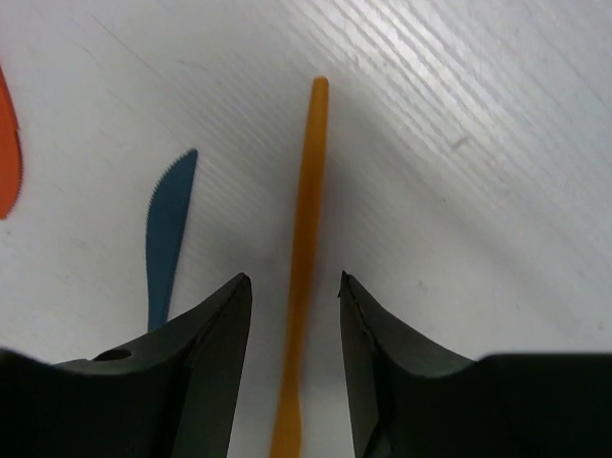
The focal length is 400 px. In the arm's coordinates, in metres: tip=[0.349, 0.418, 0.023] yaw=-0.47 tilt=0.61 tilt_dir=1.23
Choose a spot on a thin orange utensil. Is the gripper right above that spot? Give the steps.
Thin orange utensil: pixel (287, 430)
Where the gripper would land: (296, 277)
Error right in the picture ≈ -0.004 m
Error up in the picture ≈ -0.075 m
Picture right, in the arm's axes = (cos(yaw), sin(yaw)) = (cos(-0.47), sin(-0.47)) = (0.892, -0.453)
Picture up, in the arm's axes = (-sin(yaw), cos(yaw)) = (0.453, 0.892)
Move = error right × picture right + error up × picture up = -0.004 × (0.892, -0.453) + (-0.075) × (0.453, 0.892) = (-0.038, -0.065) m
New position = tip + move = (0.349, 0.418) + (-0.038, -0.065) = (0.311, 0.353) m
Length of the move = √((-0.038)² + (-0.065)²) = 0.075 m
Lined up (within 0.02 m)? 0.075 ≥ 0.02, so no
